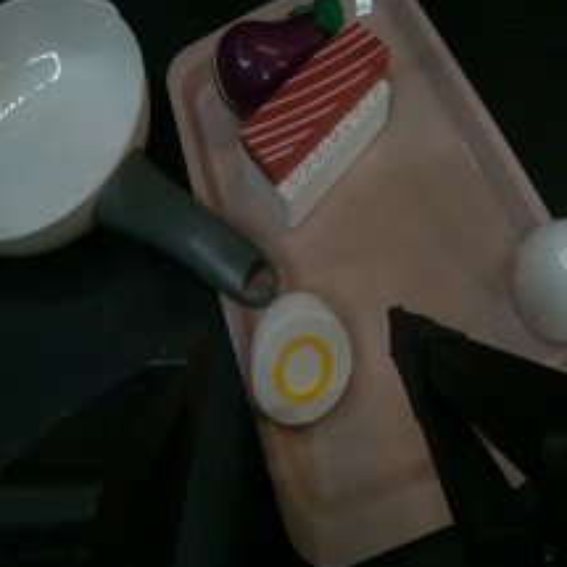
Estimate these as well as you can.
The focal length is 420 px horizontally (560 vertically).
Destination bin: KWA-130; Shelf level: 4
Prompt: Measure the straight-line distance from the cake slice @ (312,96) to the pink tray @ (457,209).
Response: Around 8.0 cm.

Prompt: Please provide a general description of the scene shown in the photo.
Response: A pink tray rests on a dark surface and holds several toy food items, including a purple one with a green top, a red-and-white striped block and an egg half with a yellow ring. A white pan with a grey handle lies beside the tray, its handle reaching over the tray's edge. The dark jaws of a gripper are visible in the lower part of the view, and the lighting is dim.

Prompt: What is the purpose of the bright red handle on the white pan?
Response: The handle of the white pan is grey rather than bright red, and it serves for holding the pan.

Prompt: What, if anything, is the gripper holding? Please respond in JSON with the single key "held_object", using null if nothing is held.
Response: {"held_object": null}

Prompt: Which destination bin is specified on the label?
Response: KWA-130

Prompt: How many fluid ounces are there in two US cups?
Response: 16 fluid ounces

